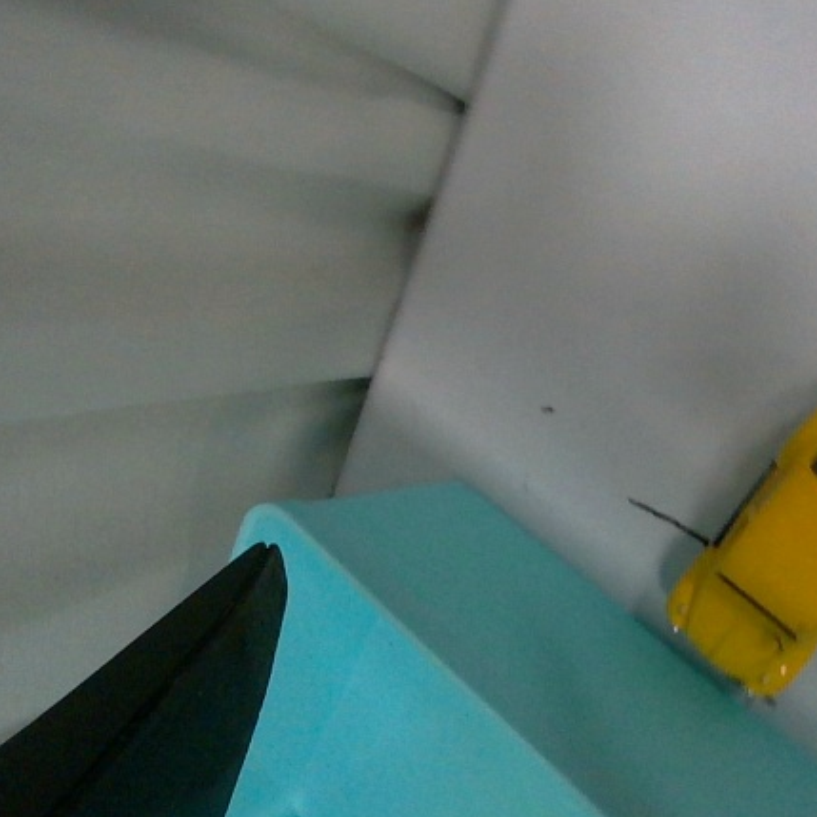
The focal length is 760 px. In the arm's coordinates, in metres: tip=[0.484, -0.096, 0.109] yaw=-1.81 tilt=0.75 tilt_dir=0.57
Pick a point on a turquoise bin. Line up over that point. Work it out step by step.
Turquoise bin: pixel (473, 682)
Spot straight below the gripper: (811, 452)
Offset right in the picture ≈ -0.072 m
Offset up in the picture ≈ -0.063 m
Picture right, in the arm's axes = (cos(yaw), sin(yaw)) = (cos(-1.81), sin(-1.81)) = (-0.237, -0.972)
Picture up, in the arm's axes = (-sin(yaw), cos(yaw)) = (0.972, -0.237)
Move = offset right · picture right + offset up · picture up = -0.072 · (-0.237, -0.972) + (-0.063) · (0.972, -0.237) = (-0.044, 0.085) m
Goal = tip + move = (0.484, -0.096) + (-0.044, 0.085) = (0.440, -0.011) m
Length of the move = √((-0.044)² + 0.085²) = 0.096 m
Lined up already (within 0.02 m)? 0.096 ≥ 0.02, so no
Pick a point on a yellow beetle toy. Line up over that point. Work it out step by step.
Yellow beetle toy: pixel (812, 539)
Spot straight below the gripper: (811, 452)
Offset right in the picture ≈ 0.003 m
Offset up in the picture ≈ -0.024 m
Picture right, in the arm's axes = (cos(yaw), sin(yaw)) = (cos(-1.81), sin(-1.81)) = (-0.237, -0.972)
Picture up, in the arm's axes = (-sin(yaw), cos(yaw)) = (0.972, -0.237)
Move = offset right · picture right + offset up · picture up = 0.003 · (-0.237, -0.972) + (-0.024) · (0.972, -0.237) = (-0.024, 0.003) m
Goal = tip + move = (0.484, -0.096) + (-0.024, 0.003) = (0.460, -0.093) m
Length of the move = √((-0.024)² + 0.003²) = 0.024 m
Lined up already (within 0.02 m)? 0.024 ≥ 0.02, so no
